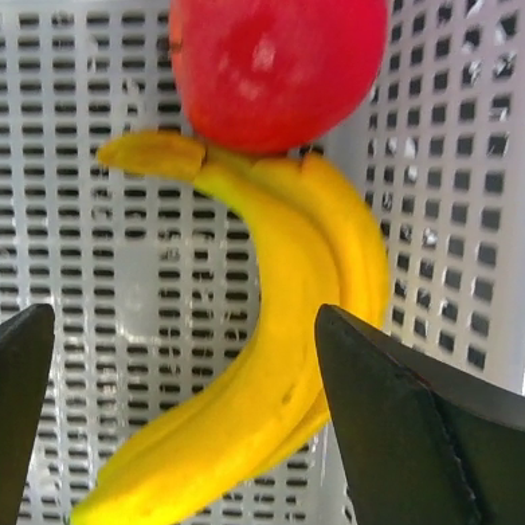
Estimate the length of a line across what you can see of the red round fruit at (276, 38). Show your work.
Real size ≈ 6.9 cm
Edges: (169, 38), (387, 38)
Size in pixels = 387 − 169 = 218 px
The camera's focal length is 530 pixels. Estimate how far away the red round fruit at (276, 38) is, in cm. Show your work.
Distance from the camera = focal length × real size ÷ size in pixels = 530 × 6.9 ÷ 218 = 16.8 cm
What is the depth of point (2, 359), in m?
0.109
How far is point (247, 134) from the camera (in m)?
0.175
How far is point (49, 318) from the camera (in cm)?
14.9
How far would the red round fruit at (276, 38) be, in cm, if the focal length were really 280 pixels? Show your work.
Distance from the camera = focal length × real size ÷ size in pixels = 280 × 6.9 ÷ 218 = 8.9 cm
